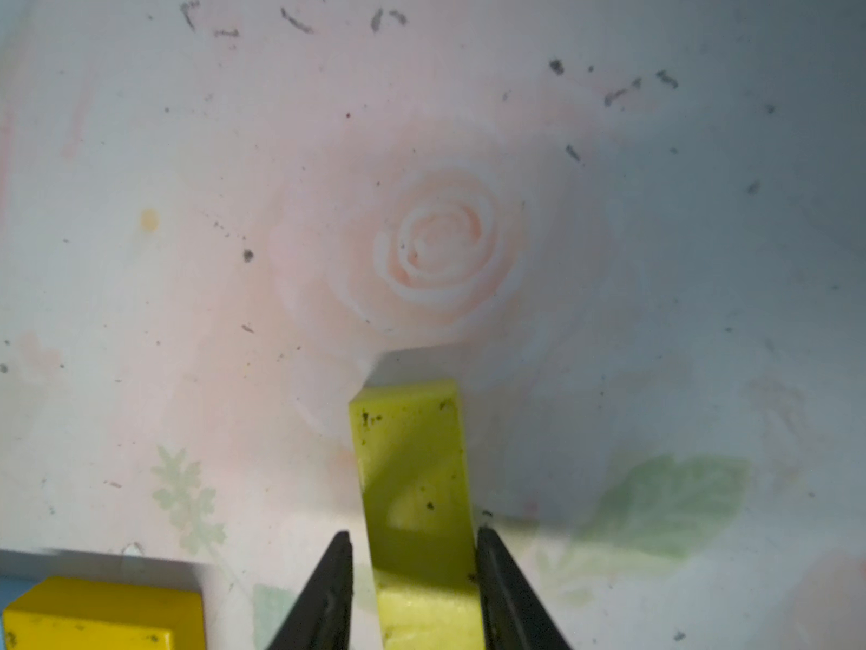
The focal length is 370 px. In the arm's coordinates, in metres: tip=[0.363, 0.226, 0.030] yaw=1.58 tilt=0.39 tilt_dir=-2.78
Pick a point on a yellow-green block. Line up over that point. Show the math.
Yellow-green block: at (410, 450)
Where the gripper would land: (404, 540)
Error right in the picture ≈ 0.002 m
Error up in the picture ≈ 0.025 m
Picture right, in the arm's axes = (cos(yaw), sin(yaw)) = (cos(1.58), sin(1.58)) = (-0.009, 1.000)
Picture up, in the arm's axes = (-sin(yaw), cos(yaw)) = (-1.000, -0.009)
Move = error right × picture right + error up × picture up = 0.002 × (-0.009, 1.000) + 0.025 × (-1.000, -0.009) = (-0.025, 0.002) m
New position = tip + move = (0.363, 0.226) + (-0.025, 0.002) = (0.338, 0.228) m
Distance to move = √((-0.025)² + 0.002²) = 0.025 m
Lined up already (within 0.02 m)? 0.025 ≥ 0.02, so no
